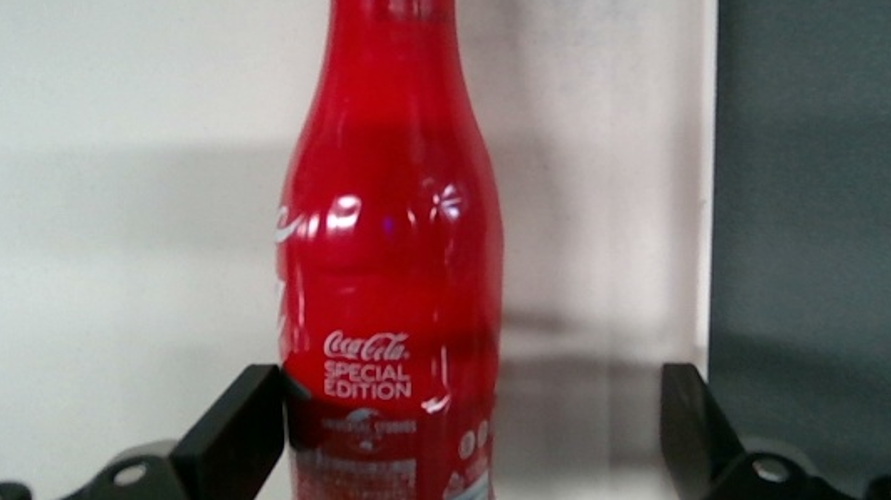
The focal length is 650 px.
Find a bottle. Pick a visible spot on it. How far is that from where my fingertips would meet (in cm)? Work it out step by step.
Where the fingertips would meet: pixel (465, 376), depth ≈ 15.5 cm
Bottle: pixel (388, 229), depth ≈ 12.7 cm
Ahead = object depth − fingertip depth = 12.7 − 15.5 = -2.8 cm
Right of the fingertips ≈ -1.3 cm
Down from the fingertips ≈ -3.9 cm
Total distance = √(ahead² + right² + down²) = √((-2.8)² + (-1.3)² + (-3.9)²) = 5.0 cm
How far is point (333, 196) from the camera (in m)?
0.13
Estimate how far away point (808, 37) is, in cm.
16.5
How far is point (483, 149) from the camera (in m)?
0.15
